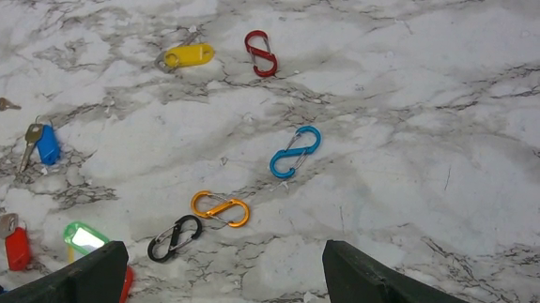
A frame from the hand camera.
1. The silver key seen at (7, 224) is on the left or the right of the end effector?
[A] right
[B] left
[B]
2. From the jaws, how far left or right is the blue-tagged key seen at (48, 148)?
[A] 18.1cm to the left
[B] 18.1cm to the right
[A]
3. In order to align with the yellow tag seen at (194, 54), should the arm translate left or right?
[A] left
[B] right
[A]
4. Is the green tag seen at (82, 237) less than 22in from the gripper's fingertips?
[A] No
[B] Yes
[B]
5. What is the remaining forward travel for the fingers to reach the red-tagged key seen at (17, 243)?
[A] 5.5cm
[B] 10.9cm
[B]
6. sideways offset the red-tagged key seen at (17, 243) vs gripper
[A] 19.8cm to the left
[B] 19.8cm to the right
[A]
